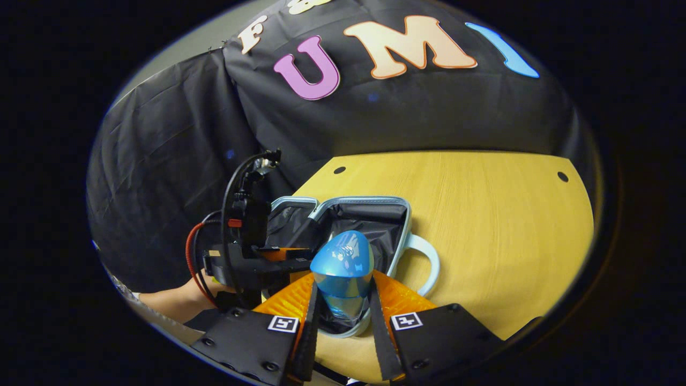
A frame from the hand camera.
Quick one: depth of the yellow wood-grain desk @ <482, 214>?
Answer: 30.3 cm
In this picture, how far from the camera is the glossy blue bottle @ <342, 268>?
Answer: 8.8 cm
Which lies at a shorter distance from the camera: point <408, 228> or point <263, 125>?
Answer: point <408, 228>
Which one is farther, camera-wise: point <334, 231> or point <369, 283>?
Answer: point <334, 231>
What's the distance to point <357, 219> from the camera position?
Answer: 42.7 cm
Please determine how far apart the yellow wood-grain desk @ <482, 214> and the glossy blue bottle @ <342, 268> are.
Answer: 38.9 cm
